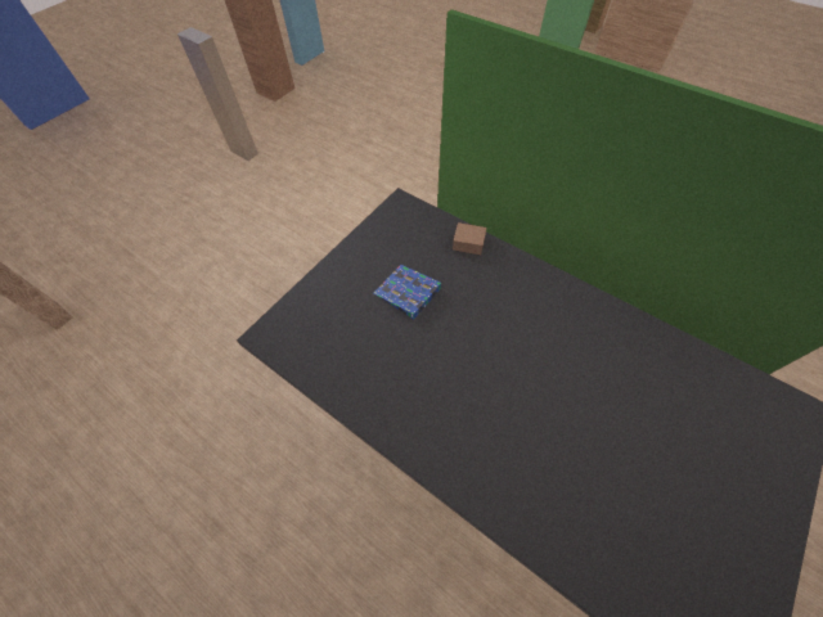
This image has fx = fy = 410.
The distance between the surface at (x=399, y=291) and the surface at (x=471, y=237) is 9.2 inches.
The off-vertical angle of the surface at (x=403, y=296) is 79 deg.
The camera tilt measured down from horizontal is 58 deg.
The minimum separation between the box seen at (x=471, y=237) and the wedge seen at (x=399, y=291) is 4.6 inches.
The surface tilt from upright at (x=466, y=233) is 90 deg.
